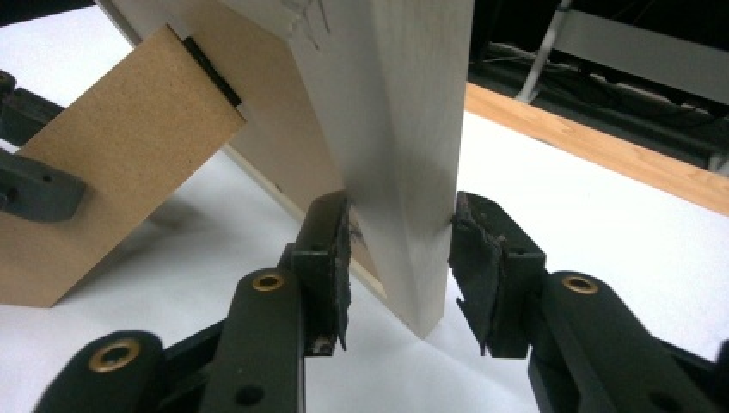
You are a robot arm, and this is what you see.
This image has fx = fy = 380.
Along the camera's viewing axis, pixel x=220, y=202 is 10.2 inches out.
Out of pixel x=236, y=181 and pixel x=466, y=339, closest to the camera is pixel x=466, y=339.
The image puts pixel x=573, y=145 at a depth of 15.0 inches.
Going straight from pixel x=236, y=181 to pixel x=573, y=145 covers 13.0 inches.
Pixel x=258, y=276 and pixel x=267, y=209 differ in depth, and the closer of them is pixel x=258, y=276.
From pixel x=466, y=339 to pixel x=267, y=209 it is 6.0 inches.
Pixel x=220, y=202 and pixel x=258, y=276 sit about 8.0 inches from each other.
